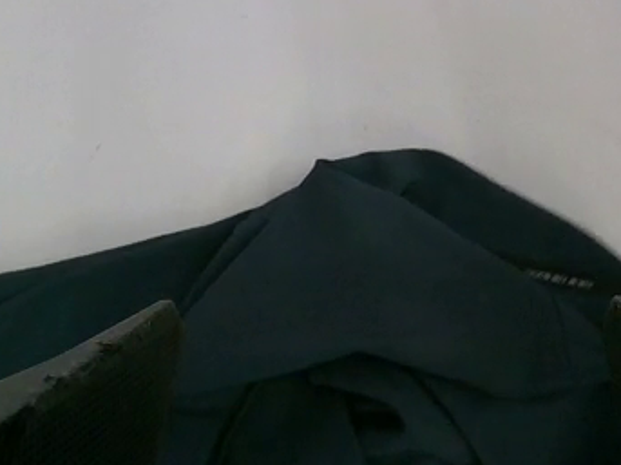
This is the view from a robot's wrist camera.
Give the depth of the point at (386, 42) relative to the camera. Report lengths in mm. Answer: 531 mm or so.
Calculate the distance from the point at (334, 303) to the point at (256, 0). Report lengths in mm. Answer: I'd say 270 mm.
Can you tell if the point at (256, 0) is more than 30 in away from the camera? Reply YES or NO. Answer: NO.
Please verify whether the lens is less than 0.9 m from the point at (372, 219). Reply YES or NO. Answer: YES.
